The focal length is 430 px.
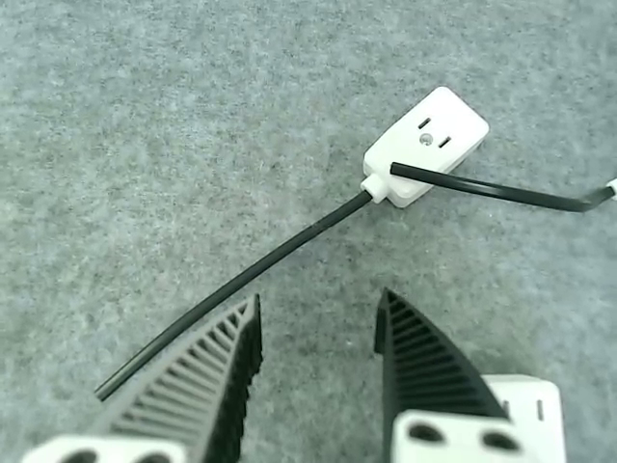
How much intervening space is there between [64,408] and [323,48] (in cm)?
19.8

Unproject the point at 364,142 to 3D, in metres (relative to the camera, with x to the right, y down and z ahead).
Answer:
(0.028, -0.043, 0.208)

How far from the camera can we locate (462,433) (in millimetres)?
75

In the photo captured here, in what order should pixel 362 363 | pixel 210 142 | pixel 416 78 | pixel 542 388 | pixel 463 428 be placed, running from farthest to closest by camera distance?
1. pixel 416 78
2. pixel 210 142
3. pixel 362 363
4. pixel 542 388
5. pixel 463 428

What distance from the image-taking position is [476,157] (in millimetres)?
210

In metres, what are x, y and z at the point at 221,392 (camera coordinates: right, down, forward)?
(-0.017, 0.032, 0.088)

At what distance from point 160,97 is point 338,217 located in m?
0.103

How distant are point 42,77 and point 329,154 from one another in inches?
5.47

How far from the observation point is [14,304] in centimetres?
16.9

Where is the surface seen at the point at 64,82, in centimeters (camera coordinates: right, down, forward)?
(-11.4, -7.0, 20.4)

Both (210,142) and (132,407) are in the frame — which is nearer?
(132,407)

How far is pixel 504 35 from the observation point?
0.785ft

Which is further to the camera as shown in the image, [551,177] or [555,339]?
[551,177]

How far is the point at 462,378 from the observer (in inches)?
3.66

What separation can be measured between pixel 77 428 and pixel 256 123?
0.144 m

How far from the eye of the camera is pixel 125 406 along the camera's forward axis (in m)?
0.082

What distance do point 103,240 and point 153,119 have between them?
0.062 meters

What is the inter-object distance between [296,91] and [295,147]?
3.2 cm

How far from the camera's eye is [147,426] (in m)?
0.078

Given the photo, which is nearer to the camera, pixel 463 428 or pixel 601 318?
pixel 463 428

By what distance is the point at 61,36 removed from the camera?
0.213 meters

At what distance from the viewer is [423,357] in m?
0.101

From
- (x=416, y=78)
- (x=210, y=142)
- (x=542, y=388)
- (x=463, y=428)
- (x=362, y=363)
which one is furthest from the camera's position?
(x=416, y=78)
